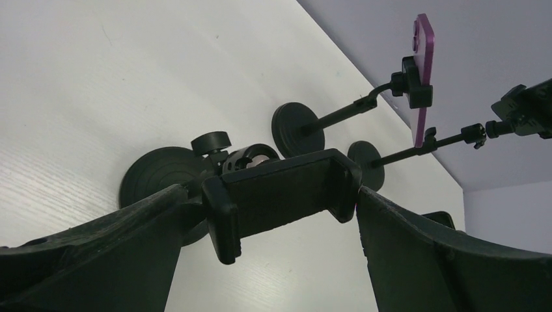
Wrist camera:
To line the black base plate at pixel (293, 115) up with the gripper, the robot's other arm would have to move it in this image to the left.
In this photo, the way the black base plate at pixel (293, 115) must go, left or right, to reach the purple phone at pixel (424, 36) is right.
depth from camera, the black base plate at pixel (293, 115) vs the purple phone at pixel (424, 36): farther
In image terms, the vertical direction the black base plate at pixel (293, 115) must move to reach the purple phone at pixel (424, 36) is up.
